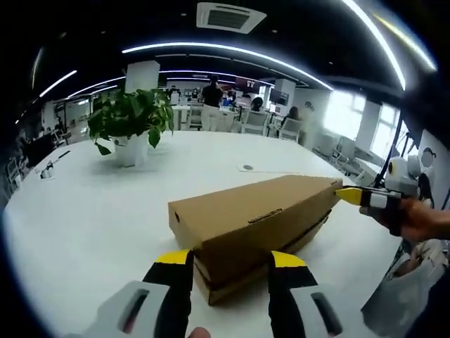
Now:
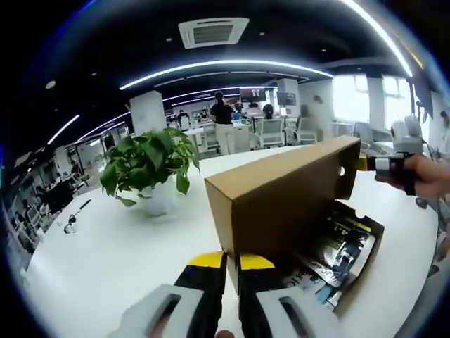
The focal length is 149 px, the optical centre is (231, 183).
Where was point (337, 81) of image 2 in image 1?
[336, 95]
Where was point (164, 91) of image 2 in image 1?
[164, 63]
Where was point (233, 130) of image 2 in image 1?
[218, 114]
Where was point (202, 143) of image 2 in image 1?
[186, 120]
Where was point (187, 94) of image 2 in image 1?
[184, 70]
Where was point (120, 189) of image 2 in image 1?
[100, 136]
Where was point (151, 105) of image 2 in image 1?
[147, 75]
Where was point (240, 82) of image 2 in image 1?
[239, 71]
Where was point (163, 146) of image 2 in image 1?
[146, 103]
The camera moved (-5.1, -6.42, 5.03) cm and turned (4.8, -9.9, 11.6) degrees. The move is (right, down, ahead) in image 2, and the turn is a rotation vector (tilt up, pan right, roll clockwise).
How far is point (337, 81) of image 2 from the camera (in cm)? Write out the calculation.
Match in image 1: (336, 95)
Lens distortion: too large to triangulate
Depth ≈ 294.6 cm
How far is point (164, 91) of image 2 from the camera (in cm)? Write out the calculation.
Match in image 1: (164, 63)
Lens distortion: too large to triangulate
Depth ≈ 447.4 cm
